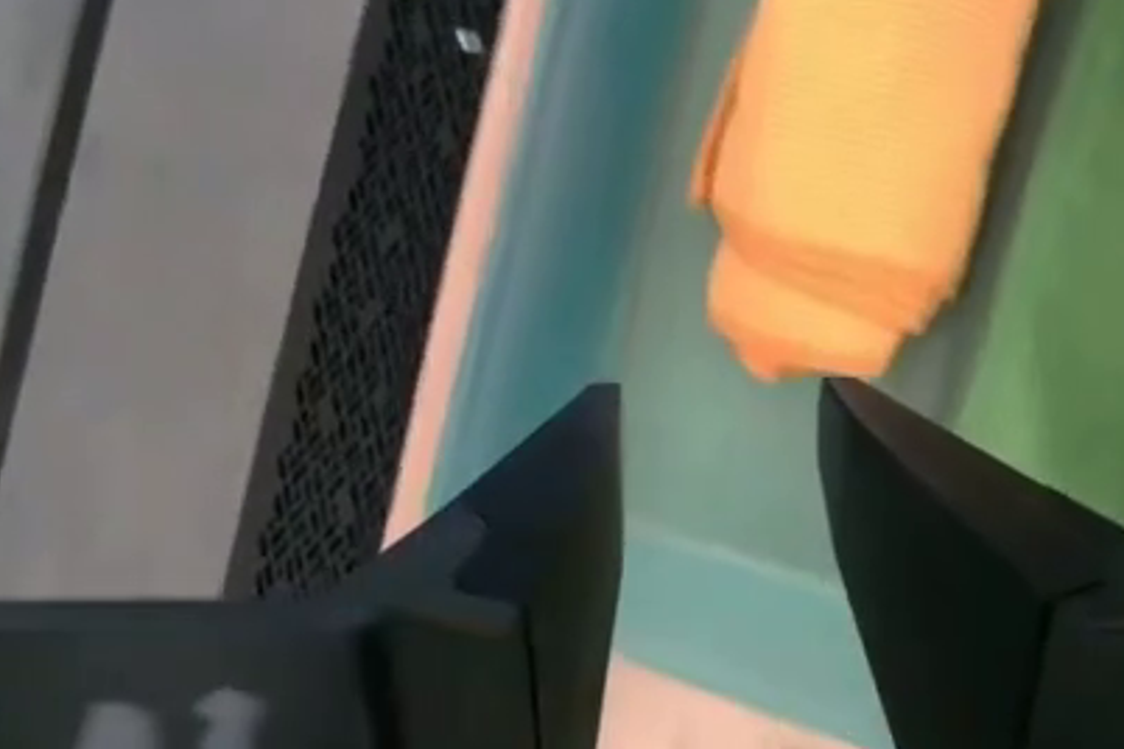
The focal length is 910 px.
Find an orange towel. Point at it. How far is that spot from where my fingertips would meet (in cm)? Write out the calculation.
Where the fingertips would meet: pixel (715, 421), depth ≈ 11.0 cm
Orange towel: pixel (868, 88), depth ≈ 17.8 cm
Forward = object depth - fingertip depth = 17.8 - 11.0 = 6.8 cm
Right of the fingertips ≈ 3.6 cm
Down from the fingertips ≈ -5.4 cm
Straight-line distance = sqrt(forward^2 + right^2 + down^2) = sqrt(6.8^2 + 3.6^2 + (-5.4)^2) = 9.4 cm
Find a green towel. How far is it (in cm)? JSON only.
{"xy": [1080, 361], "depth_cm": 18.2}
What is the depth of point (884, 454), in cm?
8.3
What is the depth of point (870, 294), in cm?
18.2
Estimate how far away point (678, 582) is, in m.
0.216
